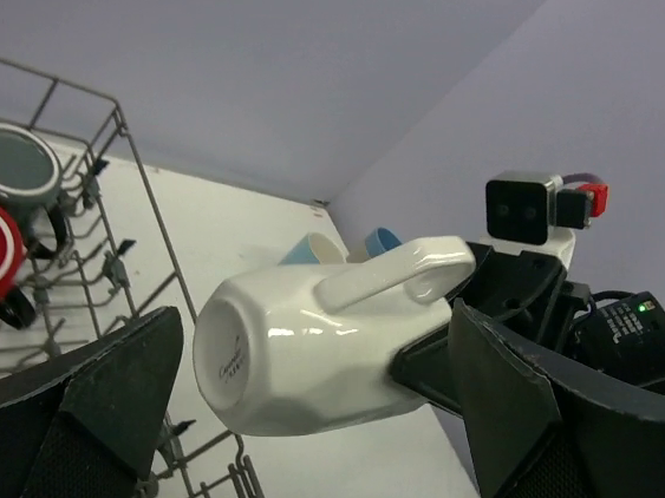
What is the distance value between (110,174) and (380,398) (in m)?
0.593

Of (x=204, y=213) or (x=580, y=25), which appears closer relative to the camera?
(x=204, y=213)

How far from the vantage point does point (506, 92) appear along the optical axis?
915 mm

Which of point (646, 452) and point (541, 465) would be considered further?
point (541, 465)

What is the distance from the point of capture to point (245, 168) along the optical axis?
889mm

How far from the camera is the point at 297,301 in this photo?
0.183 metres

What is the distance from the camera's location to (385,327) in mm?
200

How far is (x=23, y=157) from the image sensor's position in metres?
0.402

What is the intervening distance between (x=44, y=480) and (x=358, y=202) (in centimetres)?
104.3

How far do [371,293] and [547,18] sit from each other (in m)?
0.921

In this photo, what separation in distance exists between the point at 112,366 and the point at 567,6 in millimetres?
1023

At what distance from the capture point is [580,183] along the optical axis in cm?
30.6

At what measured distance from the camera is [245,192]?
34.77 inches

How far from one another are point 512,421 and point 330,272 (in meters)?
0.120

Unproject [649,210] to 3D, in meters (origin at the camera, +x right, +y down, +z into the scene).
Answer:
(0.520, -0.063, 0.746)

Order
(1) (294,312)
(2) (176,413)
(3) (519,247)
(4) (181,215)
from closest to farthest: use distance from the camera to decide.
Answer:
(1) (294,312) < (3) (519,247) < (2) (176,413) < (4) (181,215)

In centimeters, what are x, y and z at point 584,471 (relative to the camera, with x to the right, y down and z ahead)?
(3.7, 3.3, 6.6)

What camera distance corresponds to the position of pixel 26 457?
0.245 feet

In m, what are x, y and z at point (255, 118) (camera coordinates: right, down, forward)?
(-0.131, -0.222, 0.793)

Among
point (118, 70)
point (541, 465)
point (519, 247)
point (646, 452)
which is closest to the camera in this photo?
point (646, 452)

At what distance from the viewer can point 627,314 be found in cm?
28.6

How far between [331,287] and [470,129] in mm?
857

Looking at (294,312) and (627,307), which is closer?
(294,312)
